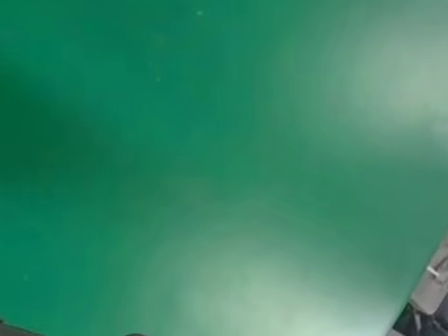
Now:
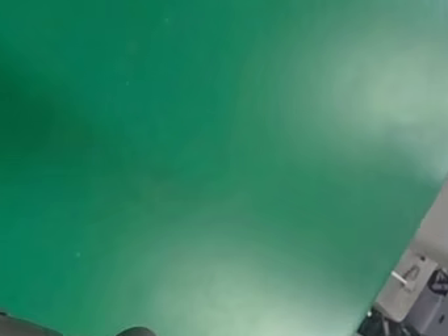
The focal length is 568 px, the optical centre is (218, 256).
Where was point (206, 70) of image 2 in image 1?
[238, 67]
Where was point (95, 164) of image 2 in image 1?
[125, 170]
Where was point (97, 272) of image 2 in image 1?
[130, 279]
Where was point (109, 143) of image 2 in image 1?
[140, 147]
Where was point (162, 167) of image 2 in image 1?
[193, 169]
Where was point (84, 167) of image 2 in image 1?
[115, 173]
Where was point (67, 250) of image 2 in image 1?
[99, 258]
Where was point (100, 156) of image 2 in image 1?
[131, 161]
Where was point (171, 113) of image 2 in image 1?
[202, 113]
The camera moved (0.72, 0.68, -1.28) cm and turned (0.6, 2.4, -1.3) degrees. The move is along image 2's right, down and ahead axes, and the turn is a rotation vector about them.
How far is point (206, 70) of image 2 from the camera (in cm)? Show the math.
Match in image 1: (238, 67)
Lens distortion: small
Corrected for the turn = (238, 67) rotated by (-0.6, -2.4, 1.3) degrees = (218, 74)
Disparity in x = 218 - 206 = 12 px
Pixels from centre = 218 - 218 = 0 px
Depth = (focal length × move right - pixels from centre × move ahead) / disparity = (568 × 0.72 - 0 × (-1.28)) / 12 = (408.96 - 0) / 12 = 408.96 / 12 = 34.1 cm
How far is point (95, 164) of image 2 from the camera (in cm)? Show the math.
Match in image 1: (125, 170)
Lens distortion: small
Corrected for the turn = (125, 170) rotated by (-0.6, -2.4, 1.3) degrees = (102, 173)
Disparity in y = 173 - 164 = 9 px, too small to triangulate
Estimated depth ≈ 32.1 cm
